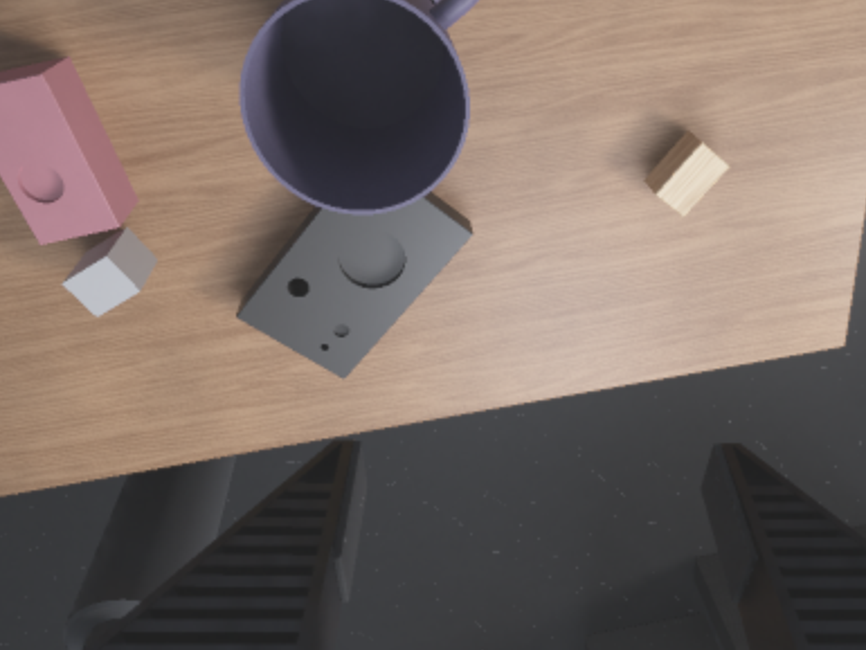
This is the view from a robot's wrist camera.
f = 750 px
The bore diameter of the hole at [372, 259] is 3.8 centimeters.
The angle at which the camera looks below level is 58 degrees.
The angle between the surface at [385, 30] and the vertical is 90 degrees.
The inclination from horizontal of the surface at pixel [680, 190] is 1 degree.
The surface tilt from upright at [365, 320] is 90 degrees.
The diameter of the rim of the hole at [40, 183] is 2.1 centimeters.
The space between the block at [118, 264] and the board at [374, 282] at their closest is 5.1 centimeters.
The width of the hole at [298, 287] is 1.3 centimeters.
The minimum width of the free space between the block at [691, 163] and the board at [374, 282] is 10.6 centimeters.
